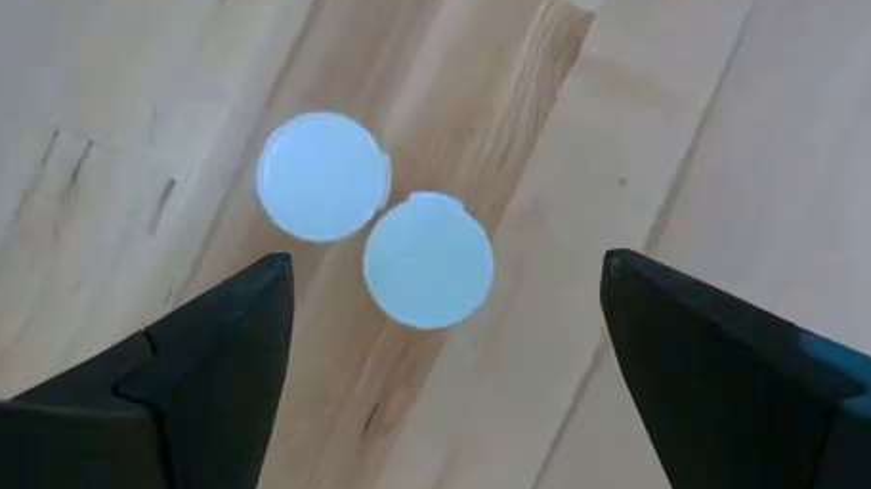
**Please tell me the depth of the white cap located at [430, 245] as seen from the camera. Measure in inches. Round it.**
It's about 5 inches away.

